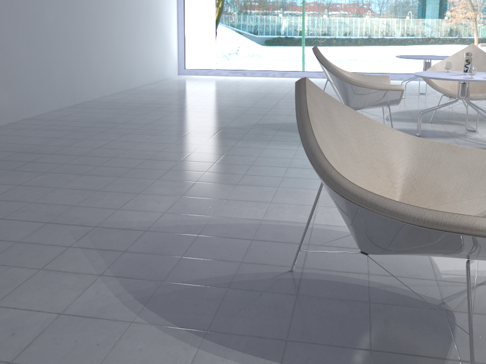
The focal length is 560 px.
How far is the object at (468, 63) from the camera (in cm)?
467.3
